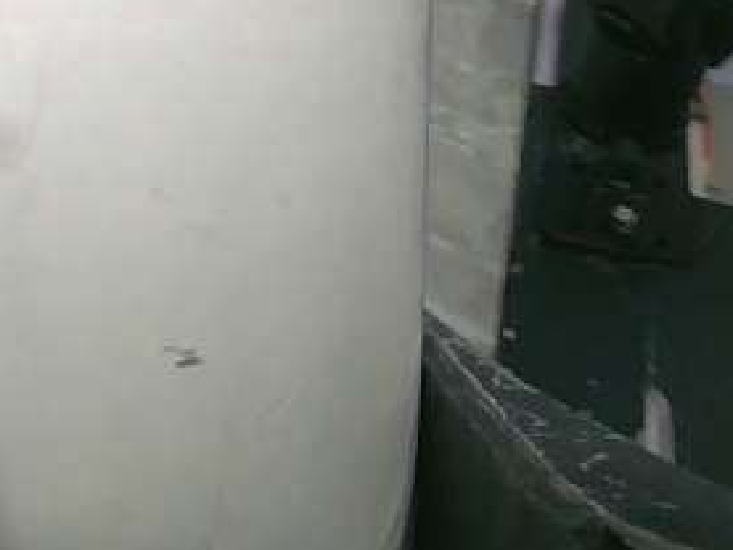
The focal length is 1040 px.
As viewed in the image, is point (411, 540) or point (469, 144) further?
point (469, 144)

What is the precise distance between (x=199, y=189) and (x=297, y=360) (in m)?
0.019

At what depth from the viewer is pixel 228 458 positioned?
0.303ft

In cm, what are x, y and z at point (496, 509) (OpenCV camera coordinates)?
(1.1, 2.1, 9.7)

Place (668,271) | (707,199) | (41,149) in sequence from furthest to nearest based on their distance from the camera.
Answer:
1. (707,199)
2. (668,271)
3. (41,149)

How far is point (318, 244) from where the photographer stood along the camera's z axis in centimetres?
9.2

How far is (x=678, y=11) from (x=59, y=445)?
416mm

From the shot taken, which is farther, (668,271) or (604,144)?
(604,144)

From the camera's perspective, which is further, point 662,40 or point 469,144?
point 469,144

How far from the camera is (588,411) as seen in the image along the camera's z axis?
45.7 cm

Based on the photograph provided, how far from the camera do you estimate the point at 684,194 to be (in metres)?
0.537

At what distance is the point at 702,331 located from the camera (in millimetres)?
490

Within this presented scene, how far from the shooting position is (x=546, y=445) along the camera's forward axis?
9.7 cm

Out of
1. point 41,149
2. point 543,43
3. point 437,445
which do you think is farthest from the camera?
point 543,43

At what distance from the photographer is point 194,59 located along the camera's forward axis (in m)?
0.082

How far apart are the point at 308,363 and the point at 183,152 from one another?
0.075ft

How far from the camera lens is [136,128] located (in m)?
0.082

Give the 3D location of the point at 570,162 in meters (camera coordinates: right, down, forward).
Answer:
(0.101, -0.058, 0.541)

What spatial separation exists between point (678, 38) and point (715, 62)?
0.111ft

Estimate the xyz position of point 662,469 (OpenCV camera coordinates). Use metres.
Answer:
(0.025, 0.016, 0.094)

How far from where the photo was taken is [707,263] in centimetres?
51.6

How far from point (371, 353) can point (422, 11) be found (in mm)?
33
